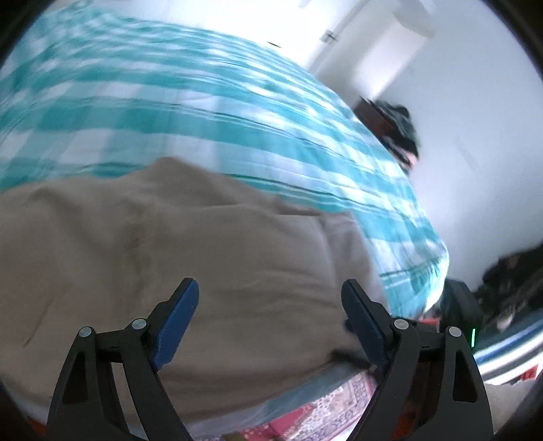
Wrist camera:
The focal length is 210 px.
(1) So how far away from us is the teal-and-white checked bedspread located at (170, 102) in this picture (cm)? Reply in plain English.
Solution: Estimated at 31.4 cm.
(2) Taking 260 cm as the threshold, is the point at (270, 53) beyond it from the camera?
Solution: No
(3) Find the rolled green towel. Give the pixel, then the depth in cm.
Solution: I can't spot any rolled green towel.
(4) If I drew a straight line from the point at (155, 213) to the point at (361, 58), how long would it be (cm)? Reply in plain English.
Solution: Around 333.8 cm, point to point.
